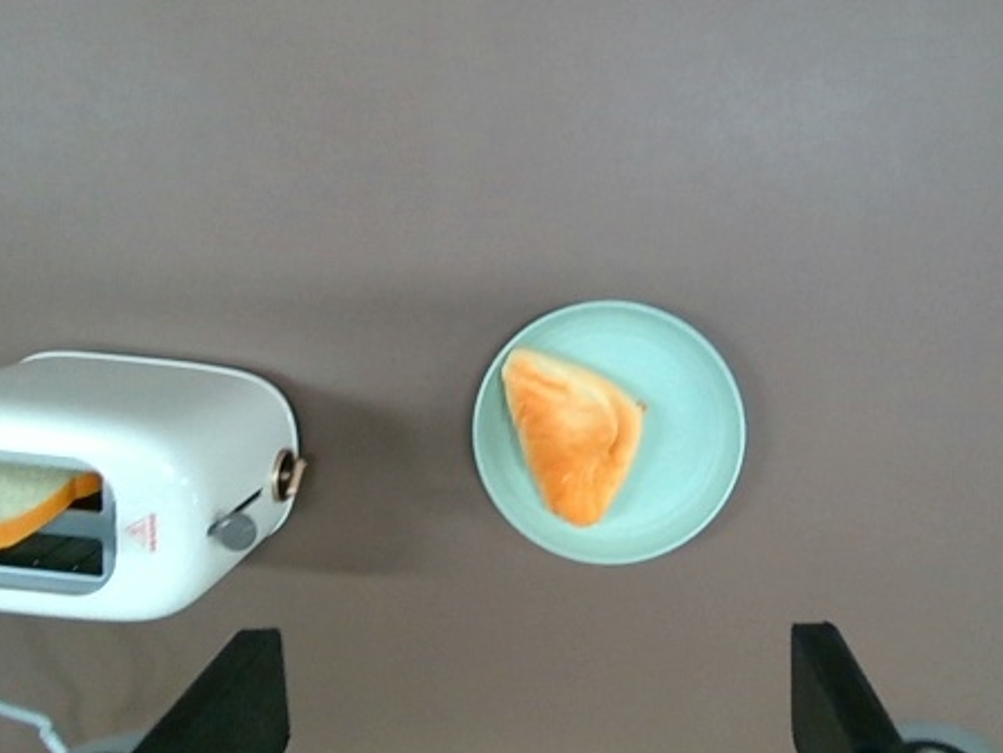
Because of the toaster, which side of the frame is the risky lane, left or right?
left
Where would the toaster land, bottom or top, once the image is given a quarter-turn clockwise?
top
